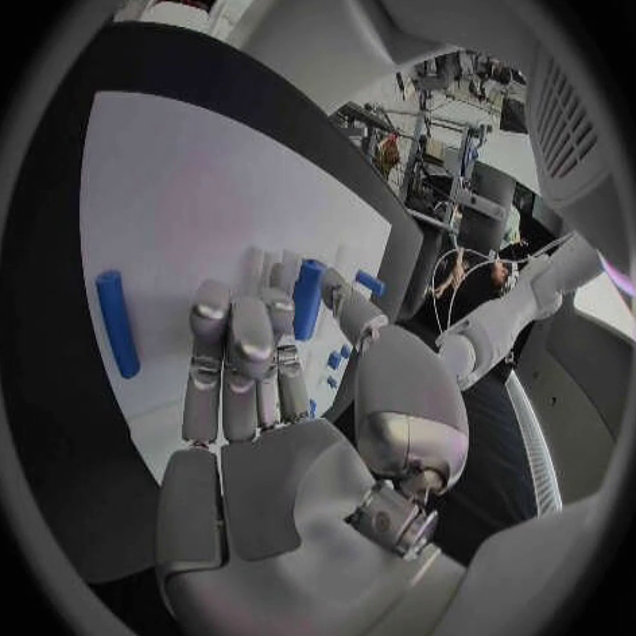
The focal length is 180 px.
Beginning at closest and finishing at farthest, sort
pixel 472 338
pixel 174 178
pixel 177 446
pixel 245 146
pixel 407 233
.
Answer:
pixel 174 178 → pixel 245 146 → pixel 177 446 → pixel 472 338 → pixel 407 233

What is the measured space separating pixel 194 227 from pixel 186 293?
0.115 ft

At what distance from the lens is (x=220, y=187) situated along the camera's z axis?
91mm

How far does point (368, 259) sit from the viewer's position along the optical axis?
0.280m

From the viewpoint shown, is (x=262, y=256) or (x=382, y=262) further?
(x=382, y=262)

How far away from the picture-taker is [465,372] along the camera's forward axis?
27.5 cm

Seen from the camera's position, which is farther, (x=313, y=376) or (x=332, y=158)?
(x=313, y=376)

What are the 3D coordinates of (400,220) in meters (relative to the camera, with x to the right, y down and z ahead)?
(0.178, -0.166, 0.344)

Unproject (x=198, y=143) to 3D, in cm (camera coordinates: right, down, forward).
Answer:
(-6.6, -7.9, 7.0)

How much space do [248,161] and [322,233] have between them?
97 millimetres

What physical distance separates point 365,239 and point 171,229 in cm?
23.5

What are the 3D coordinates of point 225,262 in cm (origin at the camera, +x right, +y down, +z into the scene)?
(-6.4, -3.1, 11.5)

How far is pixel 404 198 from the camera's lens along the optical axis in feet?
3.581

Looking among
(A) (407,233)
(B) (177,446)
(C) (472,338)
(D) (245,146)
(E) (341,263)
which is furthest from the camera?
(A) (407,233)

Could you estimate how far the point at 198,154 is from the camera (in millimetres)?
73

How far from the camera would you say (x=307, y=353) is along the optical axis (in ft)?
0.819

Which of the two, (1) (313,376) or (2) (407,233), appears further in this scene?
(2) (407,233)

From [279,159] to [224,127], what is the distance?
0.046m

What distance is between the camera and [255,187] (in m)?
0.109

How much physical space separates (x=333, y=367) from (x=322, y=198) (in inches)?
8.21

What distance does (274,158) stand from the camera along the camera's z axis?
0.109m

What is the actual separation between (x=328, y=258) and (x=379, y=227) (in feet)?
0.425

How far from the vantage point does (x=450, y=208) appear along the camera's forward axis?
0.921 m
